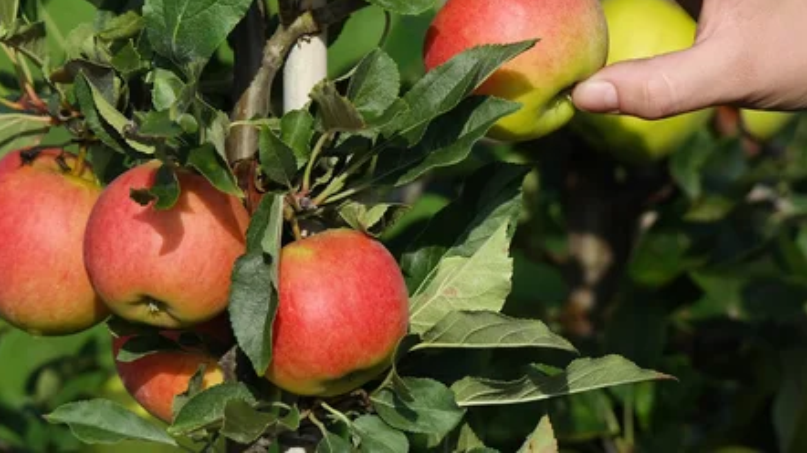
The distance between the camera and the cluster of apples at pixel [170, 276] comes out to 28.4 in.
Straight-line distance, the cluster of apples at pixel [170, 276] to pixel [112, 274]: 0.8 in.
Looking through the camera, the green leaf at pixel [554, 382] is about 30.3 in away.
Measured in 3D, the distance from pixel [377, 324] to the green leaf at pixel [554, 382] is 3.1 in.
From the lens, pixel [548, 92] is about 30.9 in away.
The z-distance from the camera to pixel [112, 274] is 28.6 in.
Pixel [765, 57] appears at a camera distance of 31.6 in.
